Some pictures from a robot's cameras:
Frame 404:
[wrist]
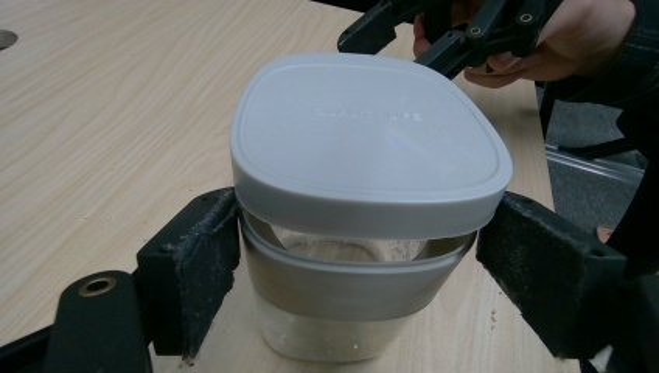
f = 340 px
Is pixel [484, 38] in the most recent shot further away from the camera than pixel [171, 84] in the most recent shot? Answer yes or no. no
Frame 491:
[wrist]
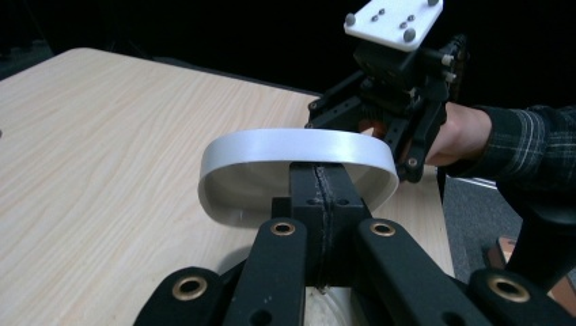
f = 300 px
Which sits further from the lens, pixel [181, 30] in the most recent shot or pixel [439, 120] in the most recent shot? Pixel [181, 30] in the most recent shot is further away.
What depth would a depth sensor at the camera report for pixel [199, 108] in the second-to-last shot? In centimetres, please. That's 28.1cm.
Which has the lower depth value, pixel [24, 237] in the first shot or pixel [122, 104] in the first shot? That's pixel [24, 237] in the first shot.
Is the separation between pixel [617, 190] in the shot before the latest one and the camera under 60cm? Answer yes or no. no
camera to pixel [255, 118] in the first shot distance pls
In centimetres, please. About 8.0cm.
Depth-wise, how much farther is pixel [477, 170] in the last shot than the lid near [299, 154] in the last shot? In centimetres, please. Something like 18.4cm.
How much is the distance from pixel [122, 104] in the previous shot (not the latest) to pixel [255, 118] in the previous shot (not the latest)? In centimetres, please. Somewhere around 25.3cm.
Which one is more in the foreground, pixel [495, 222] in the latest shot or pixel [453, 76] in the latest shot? Pixel [453, 76] in the latest shot.
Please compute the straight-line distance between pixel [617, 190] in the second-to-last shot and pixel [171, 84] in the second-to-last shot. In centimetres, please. About 143.4cm apart.
